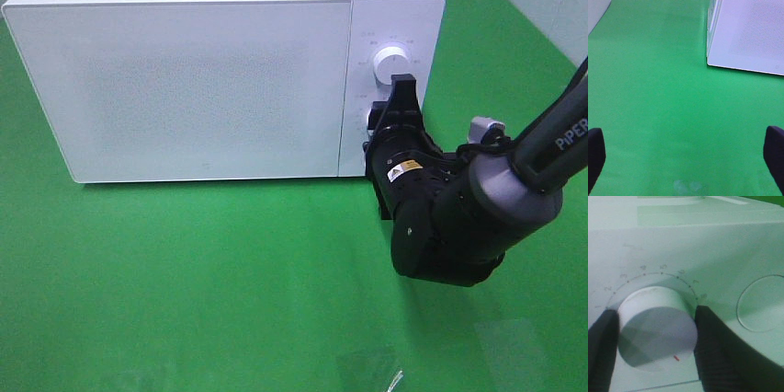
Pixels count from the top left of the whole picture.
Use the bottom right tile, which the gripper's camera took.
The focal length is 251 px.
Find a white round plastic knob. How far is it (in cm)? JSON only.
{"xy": [657, 324], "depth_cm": 10.6}
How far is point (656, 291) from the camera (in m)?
0.112
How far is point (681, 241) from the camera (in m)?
0.113
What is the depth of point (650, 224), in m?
0.112
